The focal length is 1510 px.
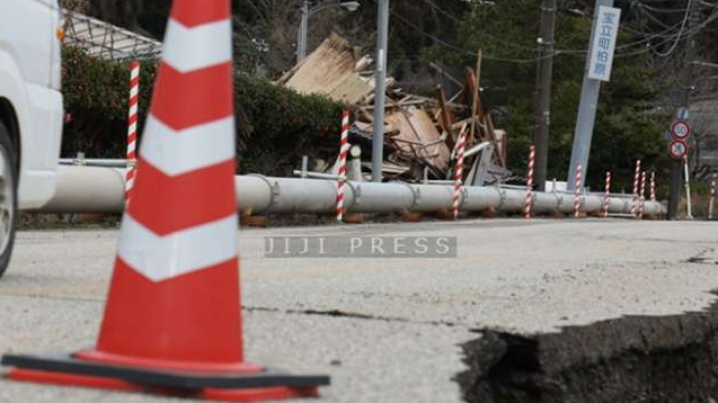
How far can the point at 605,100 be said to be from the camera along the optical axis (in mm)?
52954

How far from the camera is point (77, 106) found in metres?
18.1

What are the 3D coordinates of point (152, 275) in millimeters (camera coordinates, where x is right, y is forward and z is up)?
(-504, 3685, -180)

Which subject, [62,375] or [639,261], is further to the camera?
[639,261]

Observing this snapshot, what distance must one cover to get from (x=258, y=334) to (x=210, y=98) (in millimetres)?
1116

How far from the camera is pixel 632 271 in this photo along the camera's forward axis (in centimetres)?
908

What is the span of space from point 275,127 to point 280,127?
0.70 feet

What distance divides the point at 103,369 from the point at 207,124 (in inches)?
28.1

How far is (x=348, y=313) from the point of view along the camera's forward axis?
5541 mm

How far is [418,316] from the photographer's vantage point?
5430 millimetres

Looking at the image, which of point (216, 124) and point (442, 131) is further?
point (442, 131)

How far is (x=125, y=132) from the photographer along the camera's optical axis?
19909mm

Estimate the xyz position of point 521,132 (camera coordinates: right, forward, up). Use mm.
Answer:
(5527, 51489, 2358)

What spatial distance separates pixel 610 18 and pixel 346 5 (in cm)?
1425

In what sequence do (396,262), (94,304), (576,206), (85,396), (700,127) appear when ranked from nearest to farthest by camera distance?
(85,396) < (94,304) < (396,262) < (576,206) < (700,127)

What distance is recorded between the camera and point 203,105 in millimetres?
3841

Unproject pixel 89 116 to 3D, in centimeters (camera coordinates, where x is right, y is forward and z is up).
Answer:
(-335, 1885, 106)

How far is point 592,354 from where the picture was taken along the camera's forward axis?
506cm

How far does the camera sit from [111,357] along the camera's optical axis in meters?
3.62

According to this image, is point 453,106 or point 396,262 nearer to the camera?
point 396,262

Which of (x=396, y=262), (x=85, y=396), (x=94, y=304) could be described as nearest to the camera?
(x=85, y=396)

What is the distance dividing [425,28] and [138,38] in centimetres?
3508

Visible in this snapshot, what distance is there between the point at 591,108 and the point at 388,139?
510 cm
